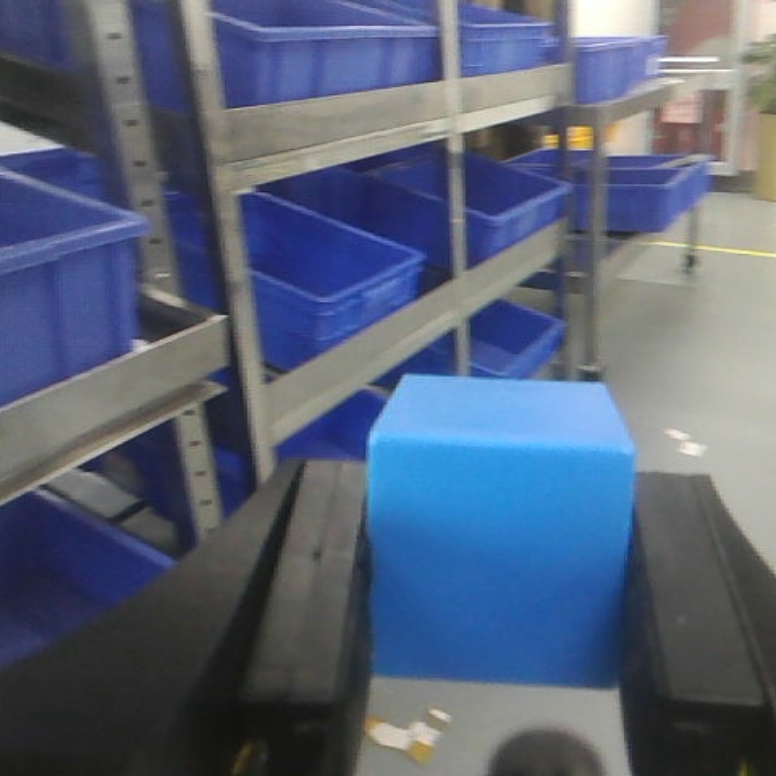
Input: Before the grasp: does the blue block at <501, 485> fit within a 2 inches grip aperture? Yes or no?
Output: yes
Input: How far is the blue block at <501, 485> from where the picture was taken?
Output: 10.0 centimeters
